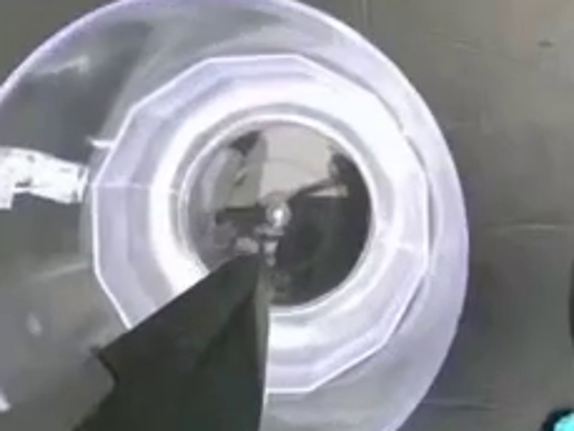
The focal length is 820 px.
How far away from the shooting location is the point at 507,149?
18.8 centimetres

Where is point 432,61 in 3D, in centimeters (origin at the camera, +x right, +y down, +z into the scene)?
(3.5, -3.7, 19.0)

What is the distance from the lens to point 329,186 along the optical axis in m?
0.175

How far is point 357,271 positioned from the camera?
176mm

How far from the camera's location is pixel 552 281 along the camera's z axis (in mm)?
189

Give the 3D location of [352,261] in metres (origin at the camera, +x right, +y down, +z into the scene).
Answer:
(0.014, 0.010, 0.177)

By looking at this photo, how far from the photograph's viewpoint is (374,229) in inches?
6.91

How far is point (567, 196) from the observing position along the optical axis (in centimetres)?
18.7

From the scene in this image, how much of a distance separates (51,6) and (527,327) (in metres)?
0.140

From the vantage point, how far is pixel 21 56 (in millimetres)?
205

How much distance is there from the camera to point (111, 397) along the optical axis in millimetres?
68

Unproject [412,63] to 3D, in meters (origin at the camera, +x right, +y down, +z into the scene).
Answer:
(0.030, -0.036, 0.190)

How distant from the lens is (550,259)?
189 mm
